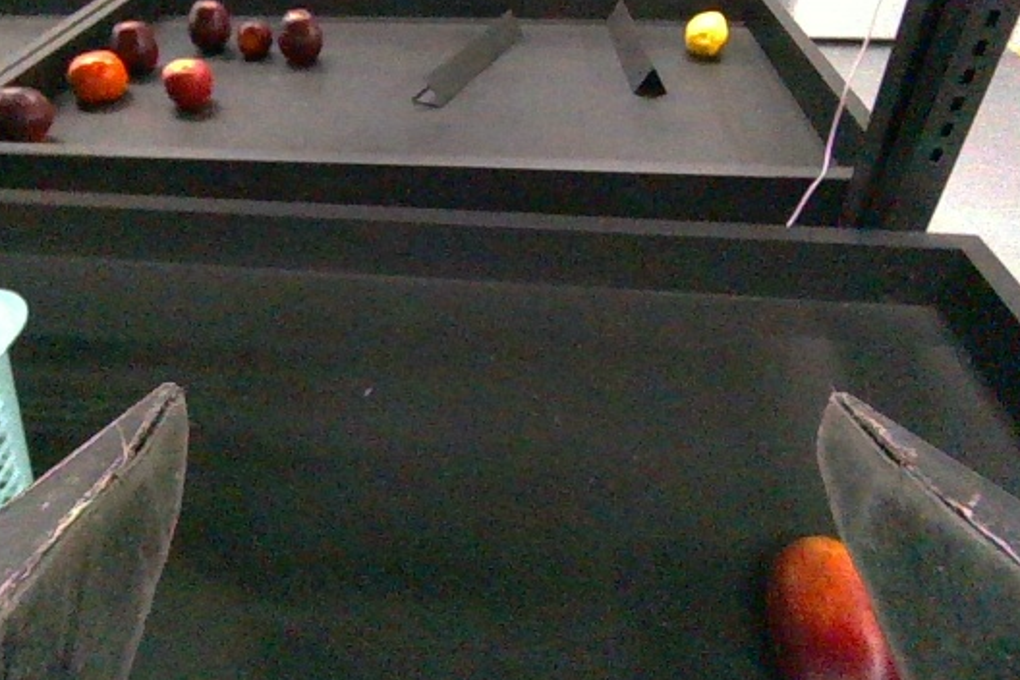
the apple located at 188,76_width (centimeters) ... 7
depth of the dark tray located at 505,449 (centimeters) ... 62
